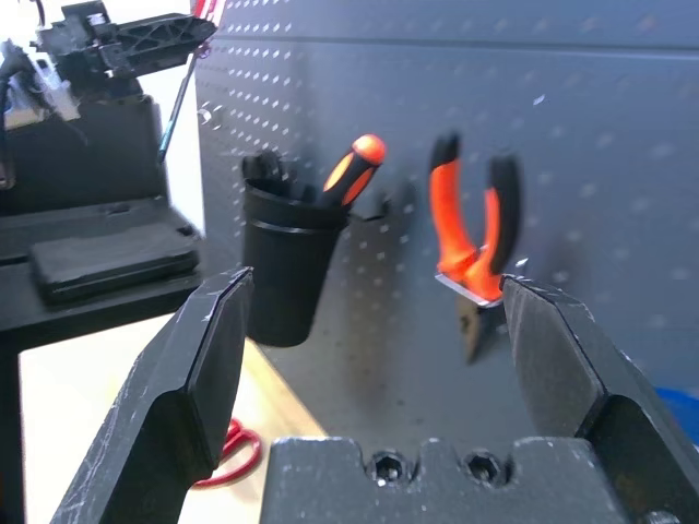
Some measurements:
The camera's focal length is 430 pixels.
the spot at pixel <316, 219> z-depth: 0.30 meters.
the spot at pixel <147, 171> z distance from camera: 1.56 meters.
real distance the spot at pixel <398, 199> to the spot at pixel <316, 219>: 0.07 meters.
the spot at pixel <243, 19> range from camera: 0.49 meters.
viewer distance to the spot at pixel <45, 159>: 1.36 meters.
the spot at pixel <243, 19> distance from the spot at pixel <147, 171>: 1.22 meters.
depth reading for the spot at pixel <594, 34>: 0.20 meters.
